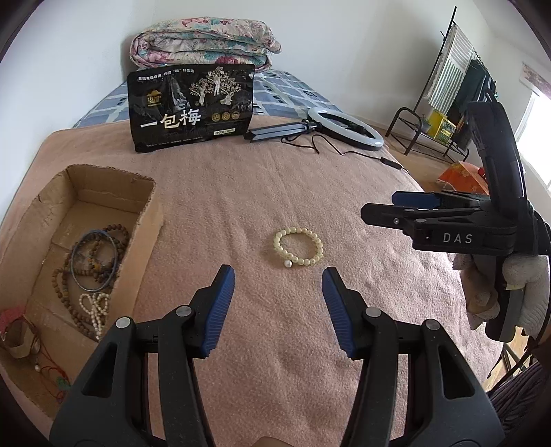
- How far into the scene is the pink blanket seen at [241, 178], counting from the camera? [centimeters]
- Approximately 32.1 cm
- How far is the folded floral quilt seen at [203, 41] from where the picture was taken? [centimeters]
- Approximately 69.0 cm
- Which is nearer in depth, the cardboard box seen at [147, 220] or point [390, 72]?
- The cardboard box seen at [147, 220]
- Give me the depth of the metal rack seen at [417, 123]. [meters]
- Approximately 1.460 m
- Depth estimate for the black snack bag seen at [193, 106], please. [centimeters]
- Approximately 32.1 cm
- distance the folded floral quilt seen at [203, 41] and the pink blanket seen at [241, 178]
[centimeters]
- Approximately 89.2 cm
